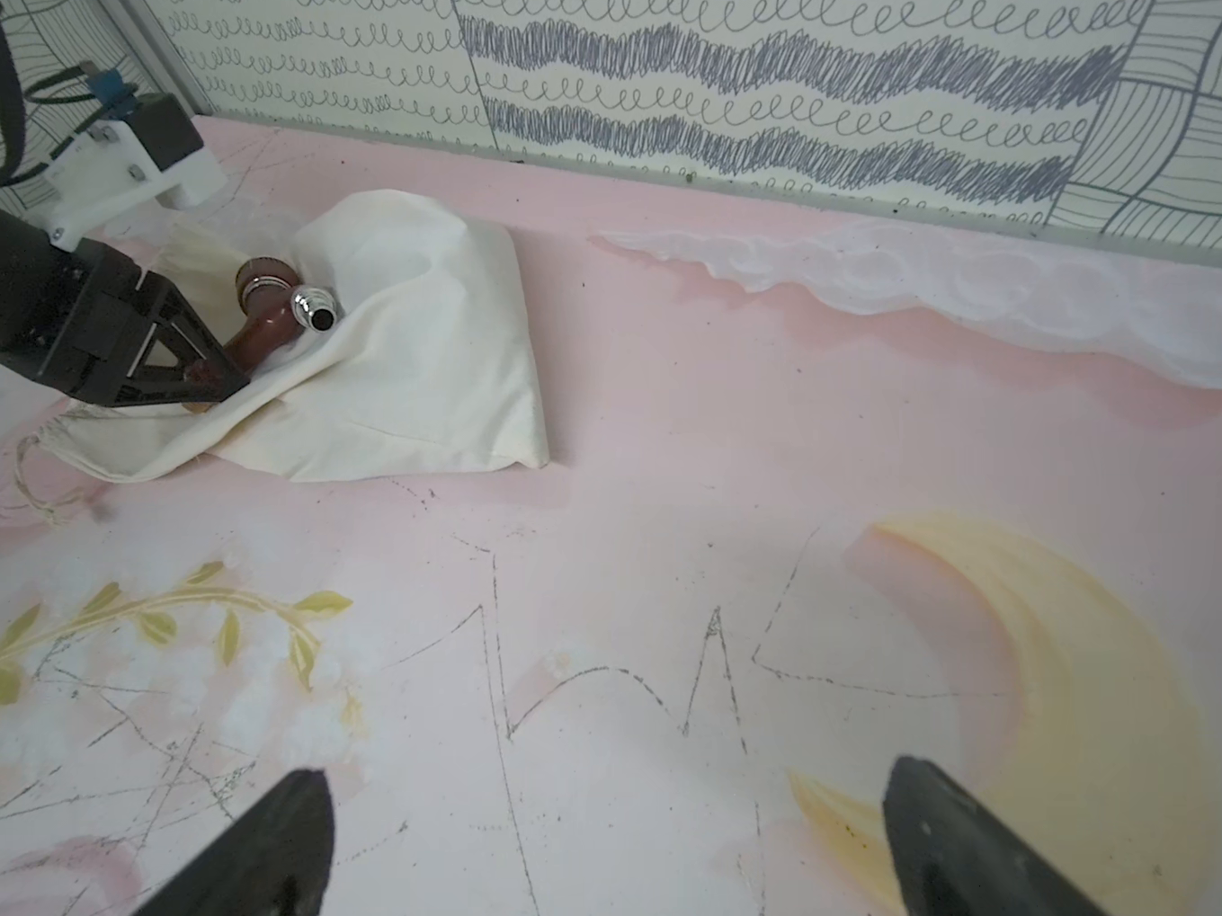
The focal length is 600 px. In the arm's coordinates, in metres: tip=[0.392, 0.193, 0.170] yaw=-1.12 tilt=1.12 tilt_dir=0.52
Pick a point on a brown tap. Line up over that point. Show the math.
Brown tap: pixel (268, 322)
Going straight down, the gripper lands at: (665, 885)
Gap right in the image ≈ -0.227 m
Gap up in the image ≈ 0.265 m
Image right, in the arm's axes = (cos(yaw), sin(yaw)) = (cos(-1.12), sin(-1.12)) = (0.436, -0.900)
Image up, in the arm's axes = (-sin(yaw), cos(yaw)) = (0.900, 0.436)
Move = gap right × image right + gap up × image up = -0.227 × (0.436, -0.900) + 0.265 × (0.900, 0.436) = (0.140, 0.320) m
Goal = tip + move = (0.392, 0.193) + (0.140, 0.320) = (0.532, 0.513) m
Distance to move = √(0.140² + 0.320²) = 0.349 m
Lined up before the move (within 0.02 m)? 0.349 ≥ 0.02, so no
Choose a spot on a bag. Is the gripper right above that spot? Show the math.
Bag: pixel (421, 368)
Going straight down, the gripper lands at: (665, 885)
Gap right in the image ≈ -0.108 m
Gap up in the image ≈ 0.197 m
Image right, in the arm's axes = (cos(yaw), sin(yaw)) = (cos(-1.12), sin(-1.12)) = (0.436, -0.900)
Image up, in the arm's axes = (-sin(yaw), cos(yaw)) = (0.900, 0.436)
Move = gap right × image right + gap up × image up = -0.108 × (0.436, -0.900) + 0.197 × (0.900, 0.436) = (0.130, 0.183) m
Goal = tip + move = (0.392, 0.193) + (0.130, 0.183) = (0.522, 0.376) m
Distance to move = √(0.130² + 0.183²) = 0.224 m
Lined up (within 0.02 m)? 0.224 ≥ 0.02, so no
